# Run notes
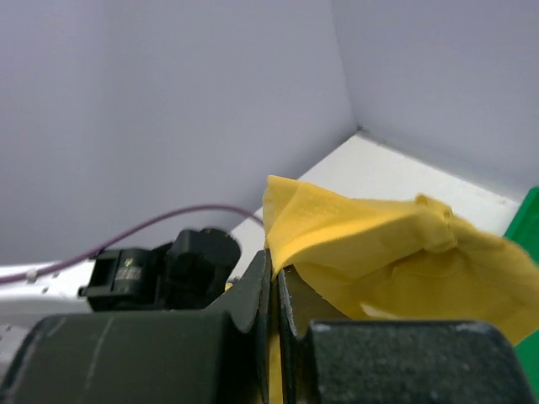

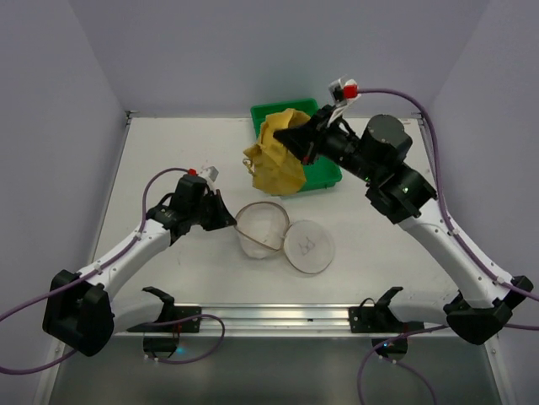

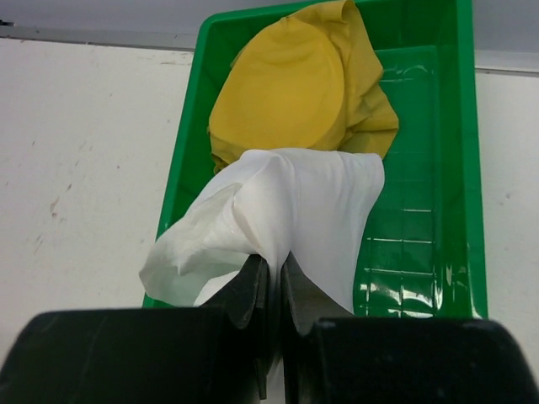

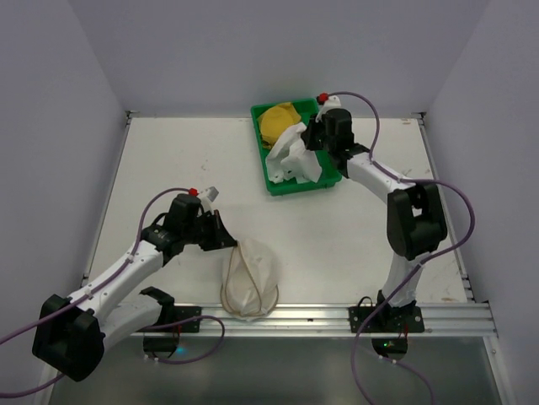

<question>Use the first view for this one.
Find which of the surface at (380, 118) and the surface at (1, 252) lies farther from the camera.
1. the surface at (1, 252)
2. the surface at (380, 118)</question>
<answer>2.</answer>
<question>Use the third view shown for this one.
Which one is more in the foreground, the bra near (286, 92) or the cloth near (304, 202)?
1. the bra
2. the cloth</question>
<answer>2.</answer>
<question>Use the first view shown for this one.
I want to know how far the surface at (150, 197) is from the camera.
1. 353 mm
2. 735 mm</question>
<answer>2.</answer>
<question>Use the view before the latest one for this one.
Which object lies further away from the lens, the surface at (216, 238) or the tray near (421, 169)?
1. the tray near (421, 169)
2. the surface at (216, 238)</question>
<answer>1.</answer>
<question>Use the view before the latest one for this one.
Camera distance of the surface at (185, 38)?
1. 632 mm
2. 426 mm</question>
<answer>2.</answer>
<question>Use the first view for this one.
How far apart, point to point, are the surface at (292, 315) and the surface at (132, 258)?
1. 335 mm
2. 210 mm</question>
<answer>1.</answer>
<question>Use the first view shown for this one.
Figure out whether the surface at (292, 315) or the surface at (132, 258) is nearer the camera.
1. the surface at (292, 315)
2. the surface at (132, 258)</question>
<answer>1.</answer>
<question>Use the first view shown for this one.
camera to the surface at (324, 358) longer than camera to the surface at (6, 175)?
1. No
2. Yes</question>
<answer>1.</answer>
